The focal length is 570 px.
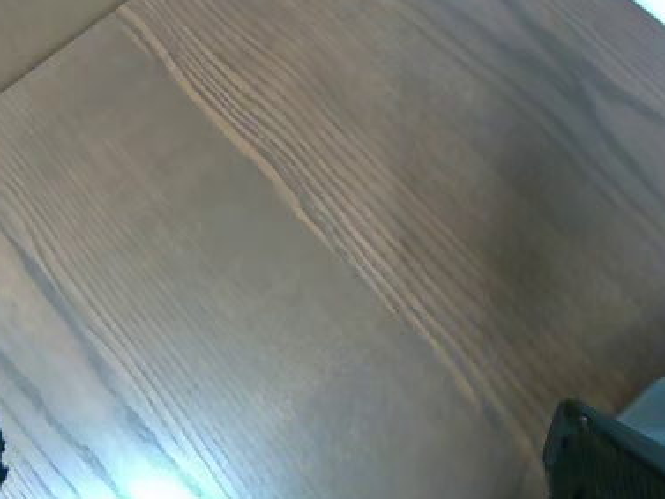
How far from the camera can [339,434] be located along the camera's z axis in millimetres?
419

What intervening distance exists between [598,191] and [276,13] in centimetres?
30.7

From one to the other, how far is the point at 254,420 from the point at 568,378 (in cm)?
23.1

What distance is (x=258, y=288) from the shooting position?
43.9cm

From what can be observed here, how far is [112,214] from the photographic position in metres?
0.443

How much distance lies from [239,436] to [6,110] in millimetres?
334

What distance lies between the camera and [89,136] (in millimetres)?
457

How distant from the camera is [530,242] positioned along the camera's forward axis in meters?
0.466

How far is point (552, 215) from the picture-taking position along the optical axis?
0.473 m

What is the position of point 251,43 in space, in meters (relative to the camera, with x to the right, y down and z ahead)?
(-0.072, -0.181, 0.490)

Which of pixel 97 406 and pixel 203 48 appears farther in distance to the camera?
pixel 203 48

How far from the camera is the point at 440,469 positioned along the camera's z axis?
0.419m

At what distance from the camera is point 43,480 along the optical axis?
15.38 inches

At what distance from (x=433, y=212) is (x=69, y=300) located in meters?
0.293

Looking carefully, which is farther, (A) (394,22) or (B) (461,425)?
(A) (394,22)

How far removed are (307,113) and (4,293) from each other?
28.4cm

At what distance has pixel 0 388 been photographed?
0.402 metres

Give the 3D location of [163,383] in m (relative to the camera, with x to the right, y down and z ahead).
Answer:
(-0.126, 0.099, 0.415)

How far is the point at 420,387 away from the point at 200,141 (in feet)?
0.848

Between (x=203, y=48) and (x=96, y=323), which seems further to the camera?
(x=203, y=48)

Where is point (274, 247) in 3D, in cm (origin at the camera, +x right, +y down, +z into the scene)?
(-4.7, -0.2, 44.7)
